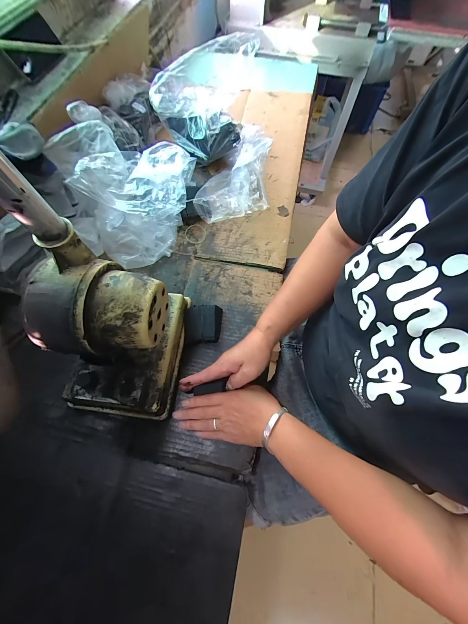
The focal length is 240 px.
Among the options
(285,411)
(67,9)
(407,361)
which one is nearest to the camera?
(407,361)

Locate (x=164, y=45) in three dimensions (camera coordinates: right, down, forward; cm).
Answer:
(-25.7, -97.8, 89.8)

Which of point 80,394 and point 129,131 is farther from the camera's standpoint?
point 129,131

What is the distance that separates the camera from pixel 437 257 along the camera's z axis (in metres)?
0.194

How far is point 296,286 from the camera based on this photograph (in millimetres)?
380

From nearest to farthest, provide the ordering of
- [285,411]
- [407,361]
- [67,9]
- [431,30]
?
[407,361] < [285,411] < [67,9] < [431,30]

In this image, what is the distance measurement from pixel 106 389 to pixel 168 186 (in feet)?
1.187

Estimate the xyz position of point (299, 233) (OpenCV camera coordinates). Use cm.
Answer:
(39.0, -46.5, 144.8)

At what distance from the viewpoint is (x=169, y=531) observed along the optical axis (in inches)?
13.90

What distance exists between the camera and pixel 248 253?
54.4 centimetres

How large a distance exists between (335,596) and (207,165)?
4.796 feet

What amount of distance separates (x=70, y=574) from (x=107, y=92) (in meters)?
0.941

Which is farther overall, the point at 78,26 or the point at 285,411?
the point at 78,26

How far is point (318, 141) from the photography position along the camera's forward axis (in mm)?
1668

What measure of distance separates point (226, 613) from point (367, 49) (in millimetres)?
1735

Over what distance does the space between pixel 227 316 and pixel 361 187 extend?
301 mm

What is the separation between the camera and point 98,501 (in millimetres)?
368

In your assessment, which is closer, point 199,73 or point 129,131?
point 129,131

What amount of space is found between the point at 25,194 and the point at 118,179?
321mm

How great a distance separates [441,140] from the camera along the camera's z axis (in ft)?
0.633

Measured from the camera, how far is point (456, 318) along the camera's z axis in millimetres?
175

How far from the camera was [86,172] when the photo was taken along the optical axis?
1.340ft

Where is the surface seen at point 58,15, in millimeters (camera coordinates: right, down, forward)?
(-427, -723, 596)
